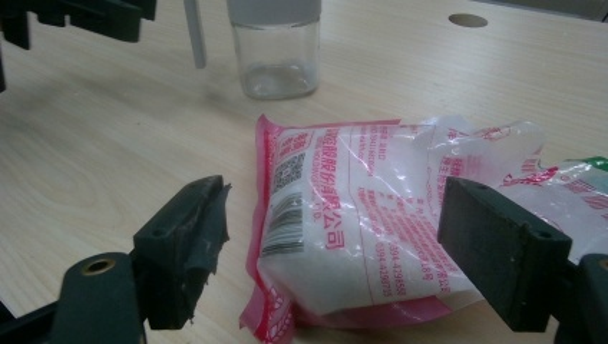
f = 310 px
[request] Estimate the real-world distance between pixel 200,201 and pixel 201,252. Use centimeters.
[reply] 1.3 centimeters.
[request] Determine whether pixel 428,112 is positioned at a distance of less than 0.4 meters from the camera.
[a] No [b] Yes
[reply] [b] Yes
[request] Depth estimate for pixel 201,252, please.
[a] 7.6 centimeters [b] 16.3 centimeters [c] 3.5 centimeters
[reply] [a] 7.6 centimeters
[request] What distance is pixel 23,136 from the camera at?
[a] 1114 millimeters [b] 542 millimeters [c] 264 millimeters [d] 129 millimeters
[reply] [c] 264 millimeters
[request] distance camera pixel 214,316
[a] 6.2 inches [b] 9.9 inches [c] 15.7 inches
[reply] [a] 6.2 inches
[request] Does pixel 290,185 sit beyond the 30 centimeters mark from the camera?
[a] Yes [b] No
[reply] [b] No
